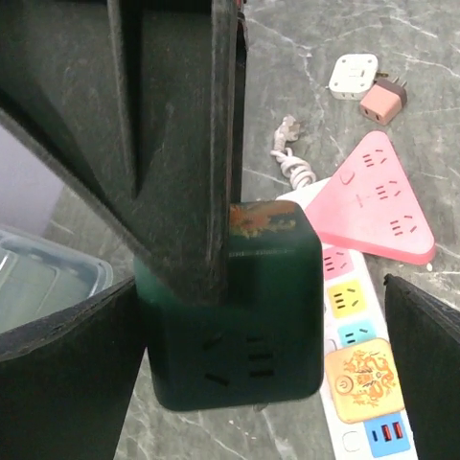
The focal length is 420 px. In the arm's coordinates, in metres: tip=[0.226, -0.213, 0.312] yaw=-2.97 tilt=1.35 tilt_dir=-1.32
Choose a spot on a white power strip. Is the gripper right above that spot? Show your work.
White power strip: at (378, 438)
Going straight down, the gripper lands at: (268, 281)
Error right in the picture ≈ -0.005 m, after correcting for the viewing angle (in raw pixels, the point is right of the landing spot)
Error up in the picture ≈ -0.053 m
Picture right, in the arm's axes = (cos(yaw), sin(yaw)) = (cos(-2.97), sin(-2.97)) = (-0.985, -0.171)
Picture up, in the arm's axes = (-sin(yaw), cos(yaw)) = (0.171, -0.985)
Move = error right × picture right + error up × picture up = -0.005 × (-0.985, -0.171) + (-0.053) × (0.171, -0.985) = (-0.004, 0.053) m
Target = tip + move = (0.226, -0.213) + (-0.004, 0.053) = (0.222, -0.160) m
Distance to move = √((-0.004)² + 0.053²) = 0.053 m
Lined up (within 0.02 m)? 0.053 ≥ 0.02, so no
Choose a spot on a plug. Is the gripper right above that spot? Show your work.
Plug: at (383, 101)
Going straight down, the gripper lands at: (268, 281)
Error right in the picture ≈ 0.033 m
Error up in the picture ≈ 0.315 m
Picture right, in the arm's axes = (cos(yaw), sin(yaw)) = (cos(-2.97), sin(-2.97)) = (-0.985, -0.171)
Picture up, in the arm's axes = (-sin(yaw), cos(yaw)) = (0.171, -0.985)
Move = error right × picture right + error up × picture up = 0.033 × (-0.985, -0.171) + 0.315 × (0.171, -0.985) = (0.021, -0.316) m
Target = tip + move = (0.226, -0.213) + (0.021, -0.316) = (0.247, -0.529) m
Distance to move = √(0.021² + (-0.316)²) = 0.317 m
Lined up (within 0.02 m)? 0.317 ≥ 0.02, so no
